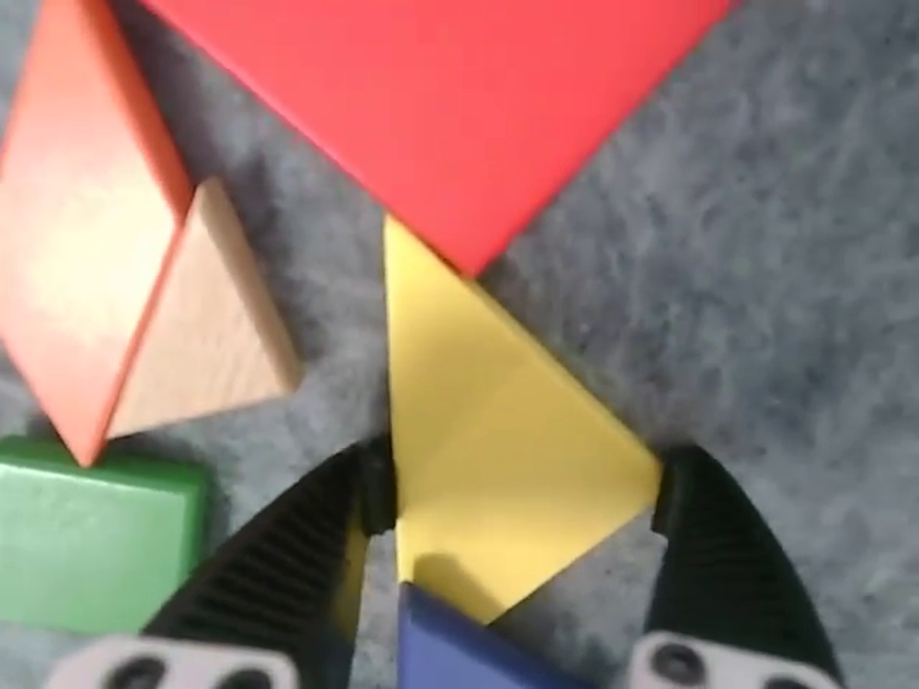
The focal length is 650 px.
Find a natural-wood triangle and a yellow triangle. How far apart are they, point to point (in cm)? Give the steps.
Natural-wood triangle: pixel (201, 329), depth ≈ 9.9 cm
Yellow triangle: pixel (490, 431), depth ≈ 10.8 cm
Gap in the image plane ≈ 4.7 cm
Depth gap = 10.8 - 9.9 = 0.9 cm
Total distance = √(gap in the image plane² + depth gap²) = √(4.7² + 0.9²) = 4.8 cm
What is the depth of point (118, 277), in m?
0.096
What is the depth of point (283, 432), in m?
0.117
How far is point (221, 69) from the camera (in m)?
0.092
